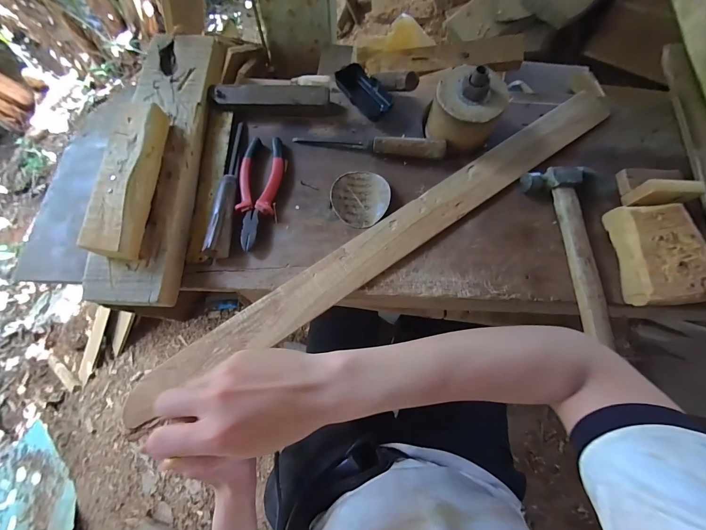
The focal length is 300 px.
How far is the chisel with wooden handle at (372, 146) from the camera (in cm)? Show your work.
Edge pixels: (292, 142), (446, 149)
Real span parallel to the image plane ≈ 23.9 cm
Apparent span = √((446 - 292)² + (149 - 142)²) = 154 px
Depth = focal length × real span / apparent span = 300 × 23.9 / 154 = 46.6 cm
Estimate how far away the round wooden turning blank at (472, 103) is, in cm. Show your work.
Edge pixels: (491, 69), (451, 149)
Real span parallel to the image plane ≈ 13.2 cm
Apparent span = √((491 - 451)² + (149 - 69)²) = 89 px
Depth = focal length × real span / apparent span = 300 × 13.2 / 89 = 44.5 cm
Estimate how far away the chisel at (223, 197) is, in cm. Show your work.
Edge pixels: (241, 121), (213, 258)
Real span parallel to the image plane ≈ 20.7 cm
Apparent span = √((241 - 213)² + (258 - 121)²) = 140 px
Depth = focal length × real span / apparent span = 300 × 20.7 / 140 = 44.4 cm
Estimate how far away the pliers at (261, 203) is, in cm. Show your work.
Edge pixels: (282, 142), (242, 250)
Real span parallel to the image plane ≈ 17.1 cm
Apparent span = √((282 - 242)² + (250 - 142)²) = 115 px
Depth = focal length × real span / apparent span = 300 × 17.1 / 115 = 44.6 cm
